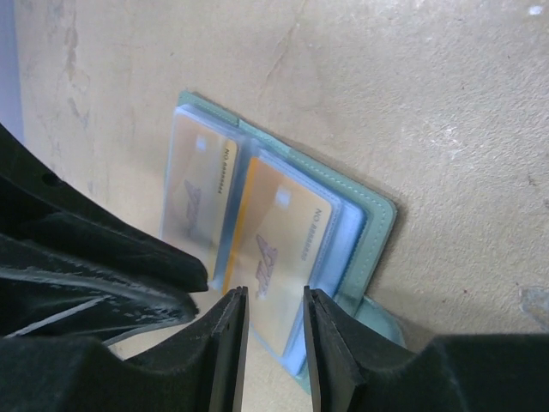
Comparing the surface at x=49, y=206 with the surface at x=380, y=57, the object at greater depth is the surface at x=49, y=206.
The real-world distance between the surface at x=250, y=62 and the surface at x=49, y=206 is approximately twelve centimetres.
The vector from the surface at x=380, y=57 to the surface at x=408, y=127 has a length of three centimetres.
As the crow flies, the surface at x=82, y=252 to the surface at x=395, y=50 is fifteen centimetres.
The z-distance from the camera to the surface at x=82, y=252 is seventeen centimetres.
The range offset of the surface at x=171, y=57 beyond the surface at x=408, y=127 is twelve centimetres.
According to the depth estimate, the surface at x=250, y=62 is nineteen centimetres from the camera.
